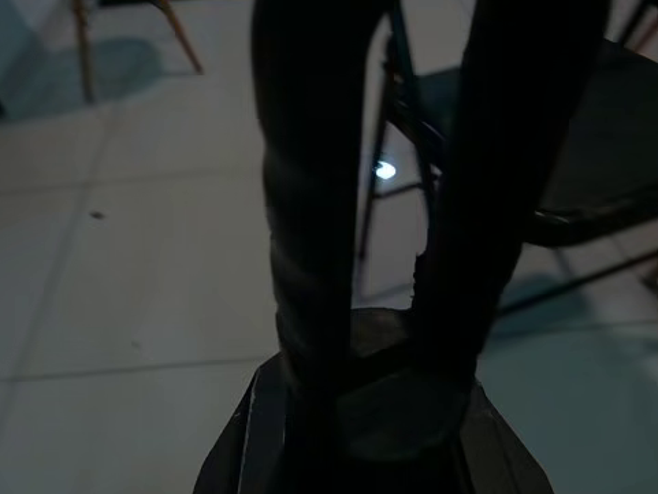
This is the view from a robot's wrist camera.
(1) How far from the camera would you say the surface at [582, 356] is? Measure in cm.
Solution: That's 88.5 centimeters.
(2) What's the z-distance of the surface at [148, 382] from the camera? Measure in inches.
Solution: 35.2 inches, roughly.
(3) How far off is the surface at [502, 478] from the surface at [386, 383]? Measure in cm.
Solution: Best guess: 1.9 centimeters.
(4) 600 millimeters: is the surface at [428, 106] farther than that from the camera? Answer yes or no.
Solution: yes
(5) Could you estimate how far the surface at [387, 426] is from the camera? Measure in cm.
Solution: Maybe 6.7 centimeters.
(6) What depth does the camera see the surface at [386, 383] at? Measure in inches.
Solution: The depth is 2.8 inches.
